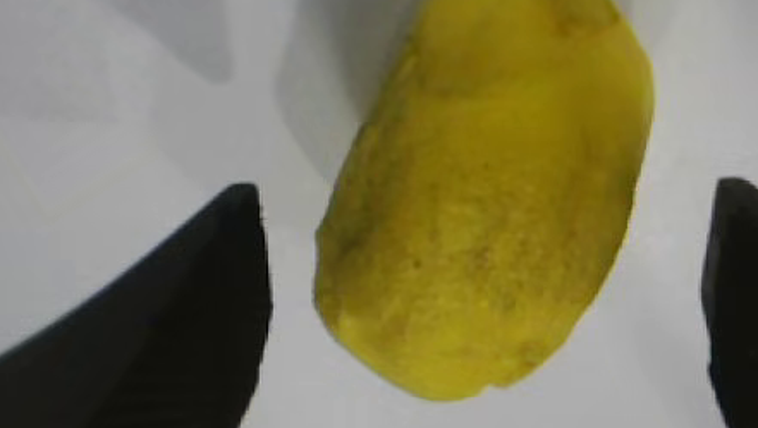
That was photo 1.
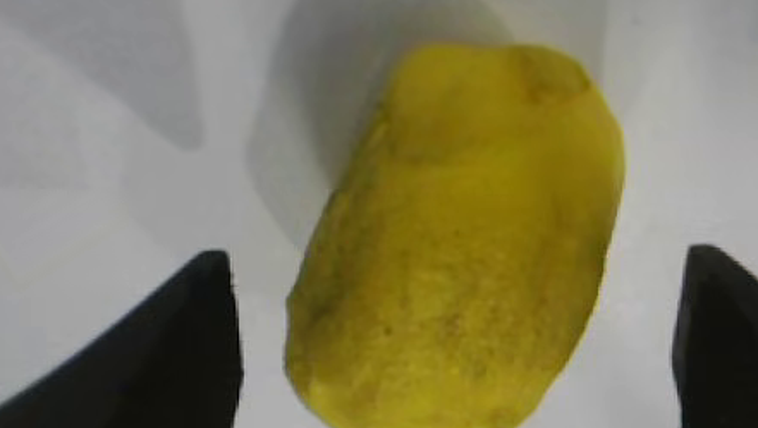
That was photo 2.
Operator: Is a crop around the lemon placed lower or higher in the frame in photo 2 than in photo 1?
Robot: Lower
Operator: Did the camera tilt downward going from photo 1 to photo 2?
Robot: No
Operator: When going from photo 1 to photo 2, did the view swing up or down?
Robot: Up
